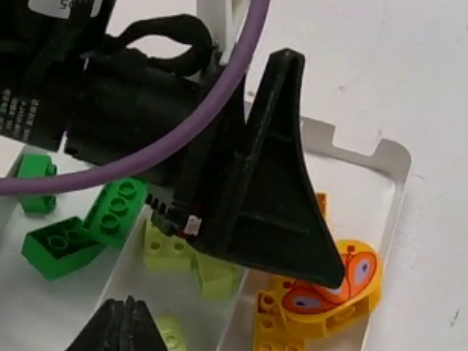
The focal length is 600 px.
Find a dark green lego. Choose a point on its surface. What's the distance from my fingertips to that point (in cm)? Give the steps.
Where the fingertips would meet: pixel (124, 315), depth ≈ 14.9 cm
Dark green lego: pixel (60, 247), depth ≈ 41.1 cm
Forward = object depth − fingertip depth = 41.1 − 14.9 = 26.2 cm
Right of the fingertips ≈ -5.5 cm
Down from the fingertips ≈ -1.7 cm
Total distance = √(forward² + right² + down²) = √(26.2² + (-5.5)² + (-1.7)²) = 26.8 cm
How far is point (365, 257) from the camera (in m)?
0.35
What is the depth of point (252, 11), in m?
0.22
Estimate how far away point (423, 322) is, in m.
0.39
